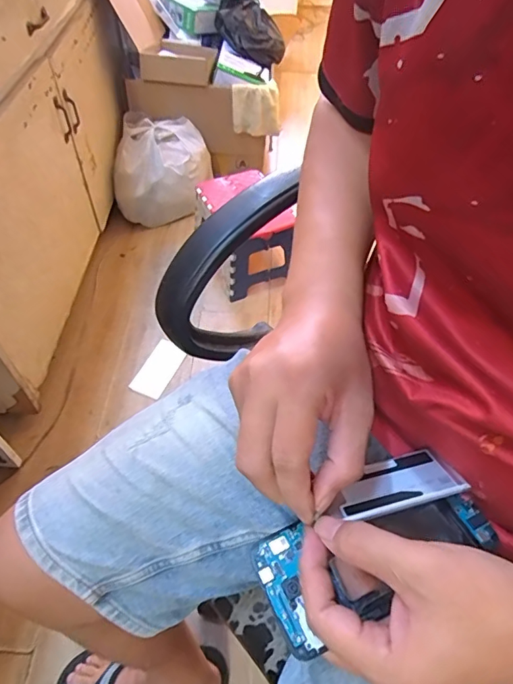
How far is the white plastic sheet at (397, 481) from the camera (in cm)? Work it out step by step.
Opposite edges: (340, 515), (464, 479)
Actual span ≈ 8.6 cm
Apparent span = √((464 - 340)² + (515 - 479)²) = 129 px
Focal length ≈ 470 px
Distance = focal length × actual span / apparent span = 470 × 8.6 / 129 = 31.3 cm
